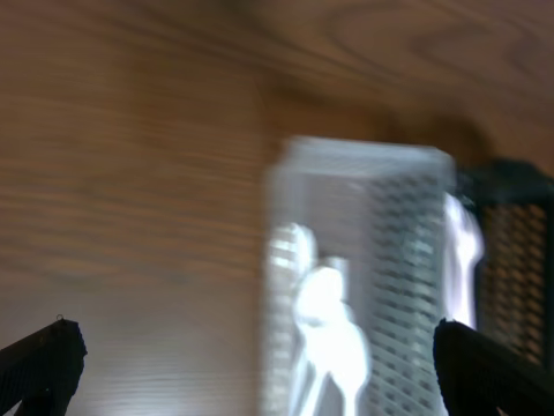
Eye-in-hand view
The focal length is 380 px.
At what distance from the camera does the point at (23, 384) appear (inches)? 2.8
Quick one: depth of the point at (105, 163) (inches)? 11.6
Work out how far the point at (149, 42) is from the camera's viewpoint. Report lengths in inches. 12.1
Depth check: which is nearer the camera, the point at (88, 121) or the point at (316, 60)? point at (88, 121)
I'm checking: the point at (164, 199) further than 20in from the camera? No.
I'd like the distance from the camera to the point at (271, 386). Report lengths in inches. 13.3
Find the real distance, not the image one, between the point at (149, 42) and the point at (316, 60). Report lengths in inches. 6.1
